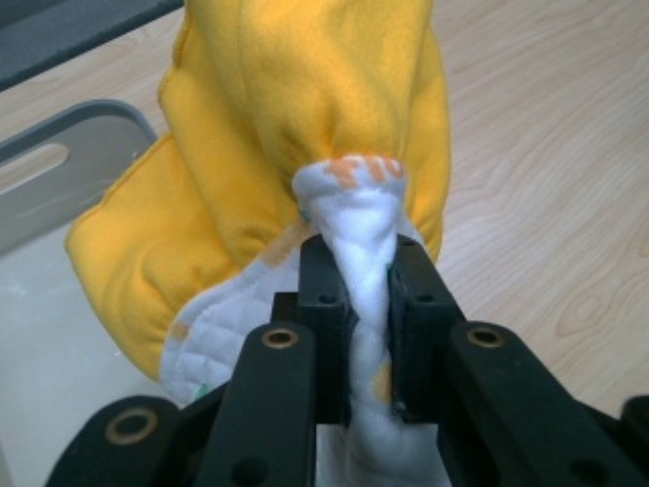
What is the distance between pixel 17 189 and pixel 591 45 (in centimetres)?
51.6

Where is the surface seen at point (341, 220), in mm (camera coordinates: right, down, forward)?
(3, -5, 90)

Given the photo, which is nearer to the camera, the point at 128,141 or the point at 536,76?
the point at 128,141

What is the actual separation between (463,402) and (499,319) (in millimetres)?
272

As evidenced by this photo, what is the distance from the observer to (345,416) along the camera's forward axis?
0.084 m

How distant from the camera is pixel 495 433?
0.056m

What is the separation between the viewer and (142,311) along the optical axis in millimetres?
153

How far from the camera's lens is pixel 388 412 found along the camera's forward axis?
8.3cm

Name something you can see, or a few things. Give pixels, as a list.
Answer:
- grey bin (5, 191)

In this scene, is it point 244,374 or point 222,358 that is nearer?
point 244,374

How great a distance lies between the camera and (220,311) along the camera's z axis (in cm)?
12.8

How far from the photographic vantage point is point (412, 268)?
0.088 m

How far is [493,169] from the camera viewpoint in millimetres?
371

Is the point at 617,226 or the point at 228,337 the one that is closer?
the point at 228,337

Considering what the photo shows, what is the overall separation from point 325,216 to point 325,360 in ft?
0.096

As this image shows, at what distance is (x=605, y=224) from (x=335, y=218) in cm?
33.8

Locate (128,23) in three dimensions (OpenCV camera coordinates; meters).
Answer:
(-0.654, -0.735, 1.443)

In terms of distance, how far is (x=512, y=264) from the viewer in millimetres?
334
